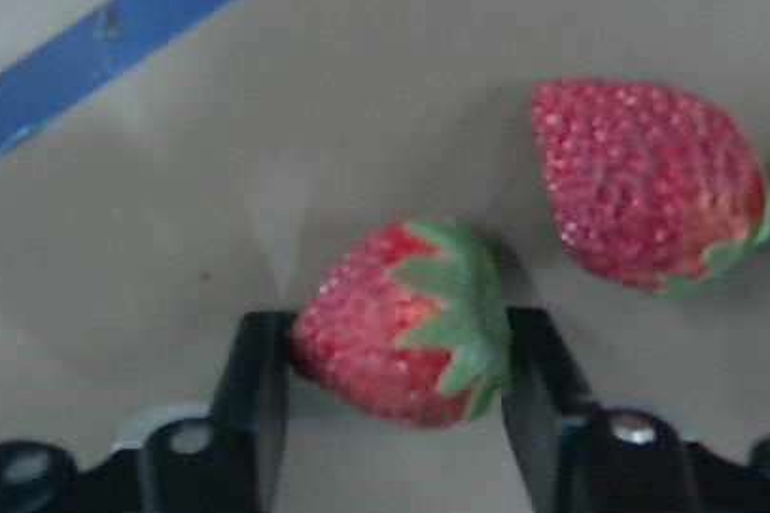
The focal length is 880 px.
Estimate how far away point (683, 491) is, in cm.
9.6
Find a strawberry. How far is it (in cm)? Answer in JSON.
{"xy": [402, 332], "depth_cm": 12.9}
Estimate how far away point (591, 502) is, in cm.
9.2
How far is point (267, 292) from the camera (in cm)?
14.8
